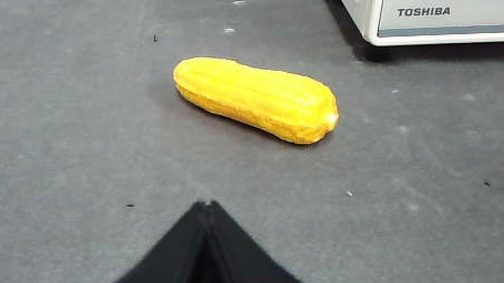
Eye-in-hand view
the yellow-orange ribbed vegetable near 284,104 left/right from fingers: right: 2.0 in
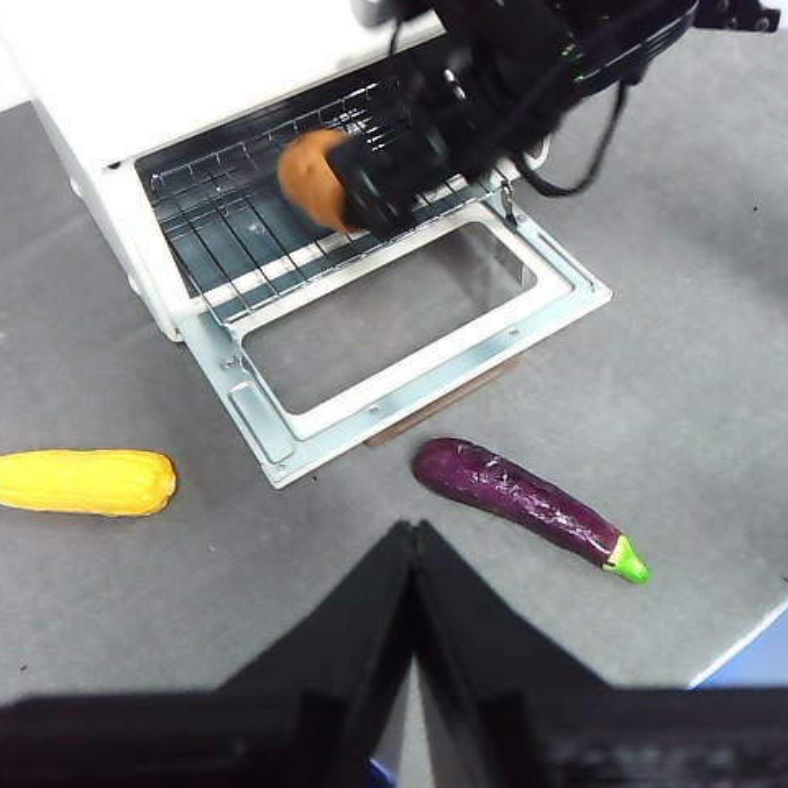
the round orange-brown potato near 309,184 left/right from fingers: left: 2.6 in
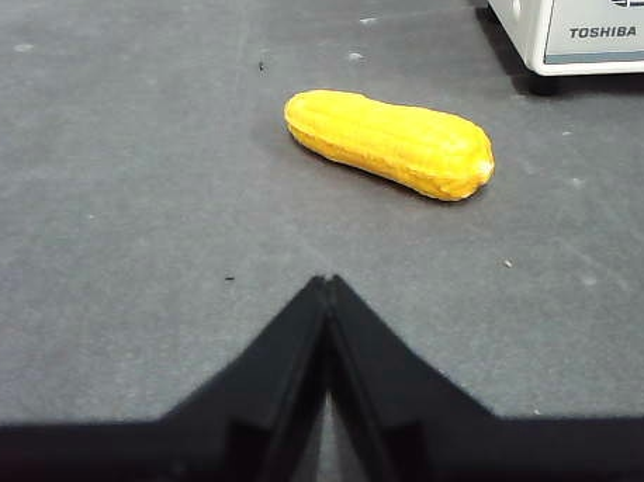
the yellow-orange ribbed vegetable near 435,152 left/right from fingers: right: 2.2 in
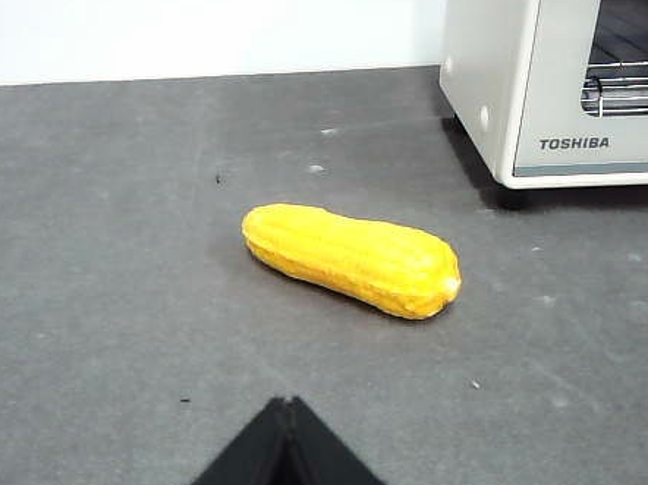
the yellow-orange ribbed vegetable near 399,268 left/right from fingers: right: 2.2 in
